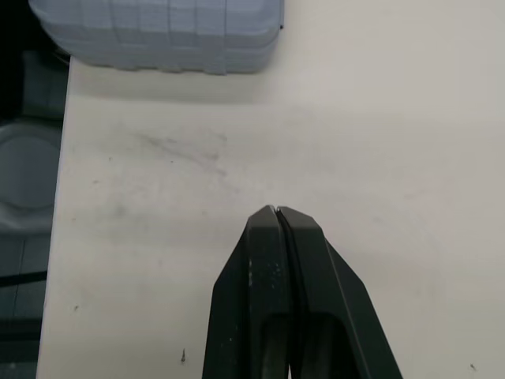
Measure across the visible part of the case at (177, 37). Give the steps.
True span: about 11.2 cm
Edge pixels: (50, 37), (277, 37)
Span in pixels = 277 - 50 = 227 px
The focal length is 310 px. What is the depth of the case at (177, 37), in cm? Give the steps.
Distance = focal length * true span / span in pixels = 310 * 11.2 / 227 = 15.3 cm
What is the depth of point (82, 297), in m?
0.161
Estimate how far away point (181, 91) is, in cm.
17.5
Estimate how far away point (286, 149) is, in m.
0.175
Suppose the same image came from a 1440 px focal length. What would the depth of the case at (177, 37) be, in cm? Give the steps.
Distance = focal length * true span / span in pixels = 1440 * 11.2 / 227 = 71.0 cm
